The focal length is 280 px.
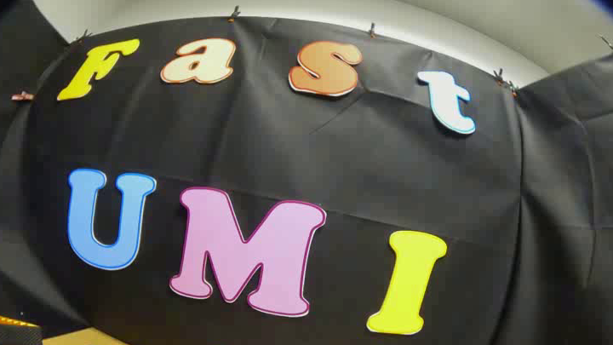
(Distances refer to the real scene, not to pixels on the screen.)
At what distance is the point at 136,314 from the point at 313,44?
3.669ft

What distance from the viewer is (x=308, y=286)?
0.599m

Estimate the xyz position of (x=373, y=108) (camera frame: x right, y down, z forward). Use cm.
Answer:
(18.9, -21.5, 75.5)

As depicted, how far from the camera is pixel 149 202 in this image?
66.4 centimetres

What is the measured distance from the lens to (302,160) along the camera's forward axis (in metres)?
0.697

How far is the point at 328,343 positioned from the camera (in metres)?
0.556

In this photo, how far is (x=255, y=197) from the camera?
666 mm

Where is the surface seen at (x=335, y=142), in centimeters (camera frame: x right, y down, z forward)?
(7.7, -9.1, 71.6)

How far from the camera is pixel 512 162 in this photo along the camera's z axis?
2.352 ft

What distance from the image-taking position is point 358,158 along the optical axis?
701mm

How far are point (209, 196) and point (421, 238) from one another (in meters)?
0.556

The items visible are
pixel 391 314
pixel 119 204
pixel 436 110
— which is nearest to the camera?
pixel 391 314

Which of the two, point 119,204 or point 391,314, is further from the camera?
point 119,204

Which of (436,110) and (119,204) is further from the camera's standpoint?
(436,110)

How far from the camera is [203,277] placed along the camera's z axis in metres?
0.605

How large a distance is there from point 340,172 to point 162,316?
26.27 inches

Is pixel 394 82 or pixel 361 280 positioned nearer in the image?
pixel 361 280

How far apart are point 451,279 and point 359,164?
1.400ft

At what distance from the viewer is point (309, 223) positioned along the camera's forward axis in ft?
2.109

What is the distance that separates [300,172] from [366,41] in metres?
0.621

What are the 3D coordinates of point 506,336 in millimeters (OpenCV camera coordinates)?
(611, 501, 500)

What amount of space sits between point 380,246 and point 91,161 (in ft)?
3.067

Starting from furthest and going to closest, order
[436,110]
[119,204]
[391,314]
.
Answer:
[436,110] → [119,204] → [391,314]
